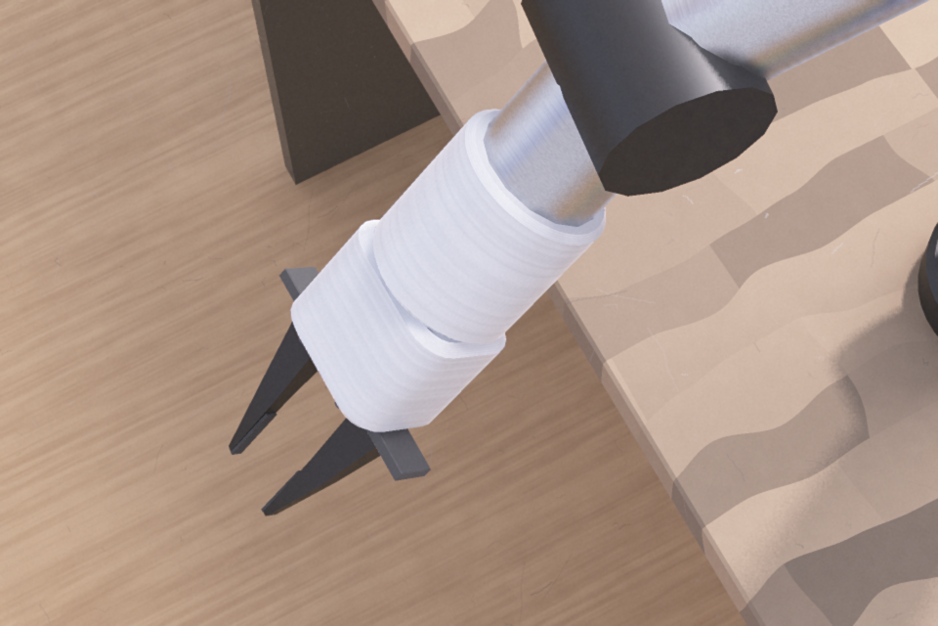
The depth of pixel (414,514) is 6 ft.
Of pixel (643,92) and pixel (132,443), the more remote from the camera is pixel (132,443).
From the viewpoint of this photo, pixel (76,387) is 6 ft away.
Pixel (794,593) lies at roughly 4 ft from the camera.
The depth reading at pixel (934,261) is 4 ft.
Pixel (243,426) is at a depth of 3 ft.
